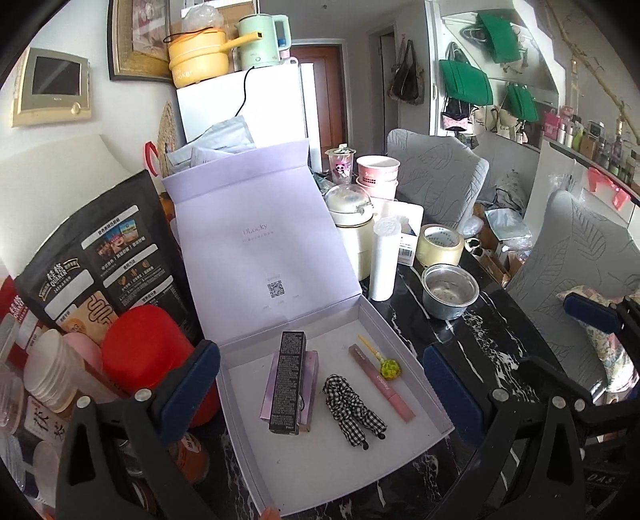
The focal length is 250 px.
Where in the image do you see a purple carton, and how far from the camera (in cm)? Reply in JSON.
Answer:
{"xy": [312, 368], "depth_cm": 25.8}

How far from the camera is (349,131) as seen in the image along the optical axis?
3203 millimetres

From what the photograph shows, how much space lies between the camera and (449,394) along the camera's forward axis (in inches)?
3.06

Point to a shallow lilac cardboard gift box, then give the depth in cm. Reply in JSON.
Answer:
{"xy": [389, 339], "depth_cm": 30.1}

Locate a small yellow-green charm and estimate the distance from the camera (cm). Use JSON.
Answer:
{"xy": [389, 368], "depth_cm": 28.0}

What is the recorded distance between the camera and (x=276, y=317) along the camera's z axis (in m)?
0.307

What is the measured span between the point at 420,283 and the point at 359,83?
3252 millimetres

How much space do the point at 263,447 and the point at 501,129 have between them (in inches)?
102.69

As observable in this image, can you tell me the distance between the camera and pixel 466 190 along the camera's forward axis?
48.9 centimetres

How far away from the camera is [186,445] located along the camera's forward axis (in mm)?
183

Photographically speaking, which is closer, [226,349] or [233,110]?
[226,349]

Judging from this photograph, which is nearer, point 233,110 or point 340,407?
point 340,407

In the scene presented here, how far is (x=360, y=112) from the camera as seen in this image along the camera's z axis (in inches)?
109.01

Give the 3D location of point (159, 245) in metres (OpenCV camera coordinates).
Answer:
(-0.196, -0.031, 0.254)

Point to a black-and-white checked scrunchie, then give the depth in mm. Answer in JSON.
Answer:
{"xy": [352, 404], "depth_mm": 253}

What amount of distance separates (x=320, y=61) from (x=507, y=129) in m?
2.687

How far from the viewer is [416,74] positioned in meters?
1.417

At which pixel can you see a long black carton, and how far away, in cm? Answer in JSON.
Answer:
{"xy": [286, 384], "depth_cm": 22.5}

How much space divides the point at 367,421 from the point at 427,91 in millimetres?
2060

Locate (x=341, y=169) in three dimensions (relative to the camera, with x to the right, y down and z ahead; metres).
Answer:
(0.068, -0.304, 0.692)

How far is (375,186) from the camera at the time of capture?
44.0 centimetres

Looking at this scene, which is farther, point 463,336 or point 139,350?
point 463,336
